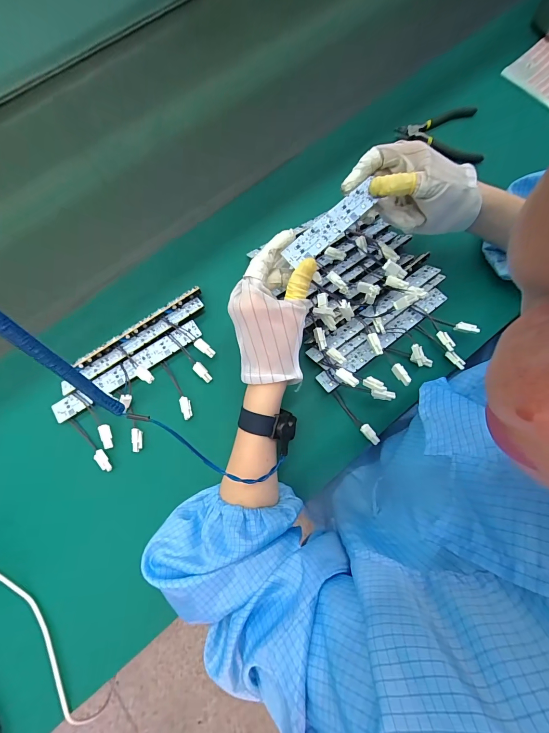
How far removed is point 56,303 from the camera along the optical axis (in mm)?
421

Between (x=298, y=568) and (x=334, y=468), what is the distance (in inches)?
5.25

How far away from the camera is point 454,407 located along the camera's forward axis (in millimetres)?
220

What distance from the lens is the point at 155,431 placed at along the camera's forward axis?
0.370 meters

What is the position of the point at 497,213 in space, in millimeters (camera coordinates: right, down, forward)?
(237, -163, 339)

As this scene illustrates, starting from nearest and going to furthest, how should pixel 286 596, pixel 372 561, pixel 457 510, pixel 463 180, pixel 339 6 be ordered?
pixel 457 510, pixel 372 561, pixel 286 596, pixel 463 180, pixel 339 6

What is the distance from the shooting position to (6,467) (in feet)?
1.219

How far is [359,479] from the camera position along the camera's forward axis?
1.208 feet

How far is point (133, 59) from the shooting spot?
19.79 inches

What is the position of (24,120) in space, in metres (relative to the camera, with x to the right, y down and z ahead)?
(-0.394, -0.386, 0.501)

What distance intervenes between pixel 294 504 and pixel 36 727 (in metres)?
0.329

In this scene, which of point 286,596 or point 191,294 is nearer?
point 286,596

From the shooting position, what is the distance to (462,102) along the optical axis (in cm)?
47.1

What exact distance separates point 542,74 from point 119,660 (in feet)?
3.091

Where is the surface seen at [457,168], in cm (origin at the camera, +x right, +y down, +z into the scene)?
(17.4, -18.8, 30.2)

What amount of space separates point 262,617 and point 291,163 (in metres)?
0.520

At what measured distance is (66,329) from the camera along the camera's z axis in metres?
0.406

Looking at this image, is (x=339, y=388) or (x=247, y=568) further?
(x=339, y=388)

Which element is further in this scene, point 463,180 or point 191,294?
point 191,294

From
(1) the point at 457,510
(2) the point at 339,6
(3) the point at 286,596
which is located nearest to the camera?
(1) the point at 457,510

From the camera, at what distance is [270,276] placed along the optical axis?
301 millimetres

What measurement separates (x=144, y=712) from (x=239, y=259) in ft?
4.282

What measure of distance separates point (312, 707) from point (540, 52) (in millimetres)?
840
